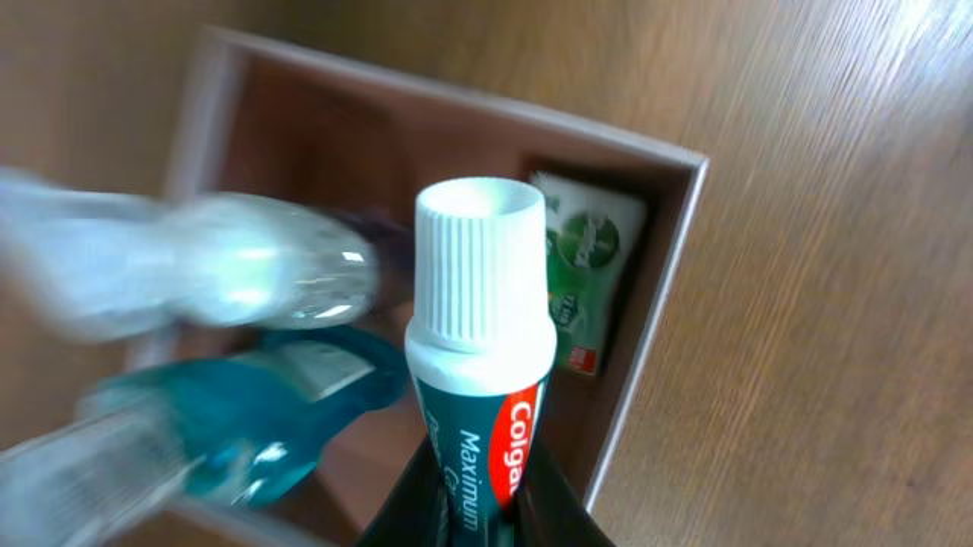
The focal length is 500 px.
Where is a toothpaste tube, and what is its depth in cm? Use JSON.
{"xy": [481, 339], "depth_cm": 6.1}
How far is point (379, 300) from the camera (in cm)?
19.9
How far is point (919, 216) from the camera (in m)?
0.23
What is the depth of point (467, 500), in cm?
7.0
